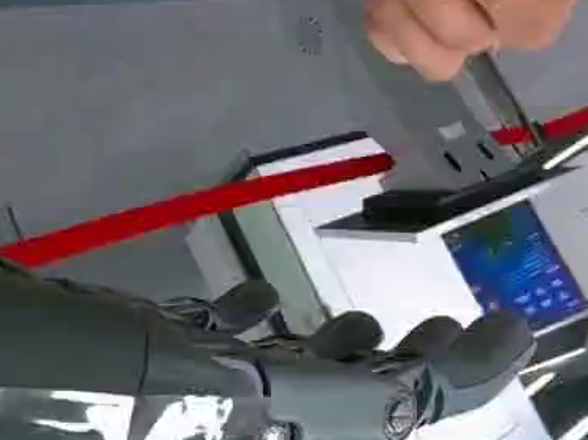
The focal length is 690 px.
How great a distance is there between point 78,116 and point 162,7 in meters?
0.591

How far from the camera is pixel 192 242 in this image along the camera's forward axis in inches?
165.20

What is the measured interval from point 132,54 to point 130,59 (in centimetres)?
2.4

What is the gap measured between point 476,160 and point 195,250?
301.2 centimetres

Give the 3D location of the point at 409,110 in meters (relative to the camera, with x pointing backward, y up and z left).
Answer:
(-1.349, 0.221, -0.233)

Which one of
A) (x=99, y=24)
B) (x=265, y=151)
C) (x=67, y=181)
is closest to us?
(x=99, y=24)

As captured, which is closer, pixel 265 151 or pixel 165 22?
pixel 165 22

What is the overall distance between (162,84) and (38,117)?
0.430 m

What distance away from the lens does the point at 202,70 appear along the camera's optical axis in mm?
2516

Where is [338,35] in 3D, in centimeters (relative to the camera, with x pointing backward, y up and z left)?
(-139.7, 38.4, -9.4)

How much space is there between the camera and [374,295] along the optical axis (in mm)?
3452

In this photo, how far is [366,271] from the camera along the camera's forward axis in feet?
11.493

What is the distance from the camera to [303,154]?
3.761 m

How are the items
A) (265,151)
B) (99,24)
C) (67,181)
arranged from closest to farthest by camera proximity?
(99,24), (67,181), (265,151)

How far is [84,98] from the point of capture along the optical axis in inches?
91.85

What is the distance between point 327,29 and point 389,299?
225.1 centimetres

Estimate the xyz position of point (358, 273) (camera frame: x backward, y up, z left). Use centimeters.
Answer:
(-348.2, -26.3, -33.6)

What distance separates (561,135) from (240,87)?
1.353 metres

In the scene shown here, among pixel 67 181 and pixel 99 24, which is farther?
pixel 67 181

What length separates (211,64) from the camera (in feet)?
8.196

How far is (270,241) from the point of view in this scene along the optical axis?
141.48 inches

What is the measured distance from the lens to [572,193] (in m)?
6.997
